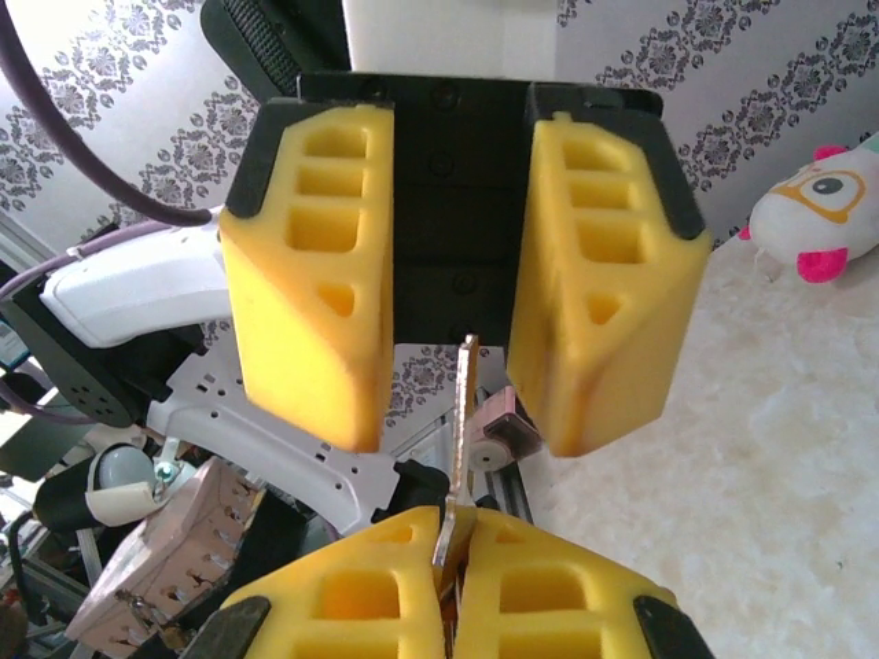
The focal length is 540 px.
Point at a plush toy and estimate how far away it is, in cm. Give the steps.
Location: (813, 223)
Opposite edges: (798, 173), (866, 252)
Size in the image = √((866 − 798)² + (252 − 173)²) = 104 px
True size ≈ 9.2 cm
Depth = focal length × true size / size in the image = 540 × 9.2 / 104 = 47.8 cm
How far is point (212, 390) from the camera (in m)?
0.411
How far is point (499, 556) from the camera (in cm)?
7.3
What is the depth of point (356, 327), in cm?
6.9
